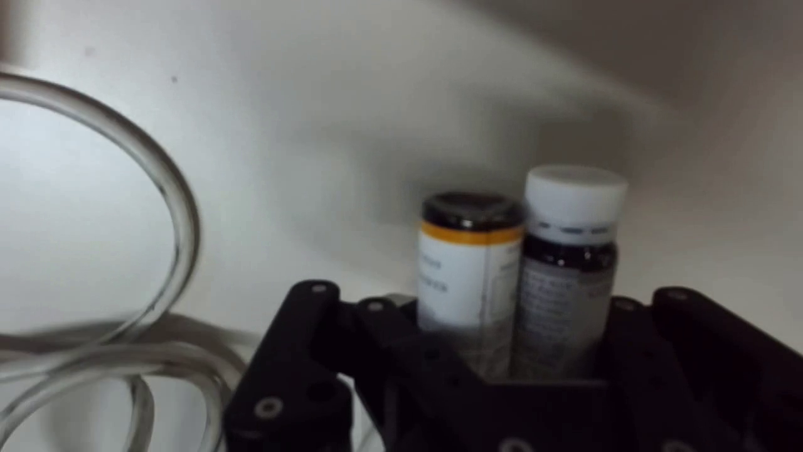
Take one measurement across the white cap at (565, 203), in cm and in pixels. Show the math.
True size ~ 2.3 cm
Edges: (525, 199), (620, 210)
Size in the image = sqrt((620 - 525)**2 + (210 - 199)**2) = 96 px
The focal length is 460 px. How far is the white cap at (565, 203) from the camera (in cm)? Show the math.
Depth = focal length * true size / size in the image = 460 * 2.3 / 96 = 11.0 cm
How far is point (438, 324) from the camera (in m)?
0.116
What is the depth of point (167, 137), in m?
0.192
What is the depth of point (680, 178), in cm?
25.1
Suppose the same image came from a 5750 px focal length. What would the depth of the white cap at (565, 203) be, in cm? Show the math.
Depth = focal length * true size / size in the image = 5750 * 2.3 / 96 = 137.8 cm
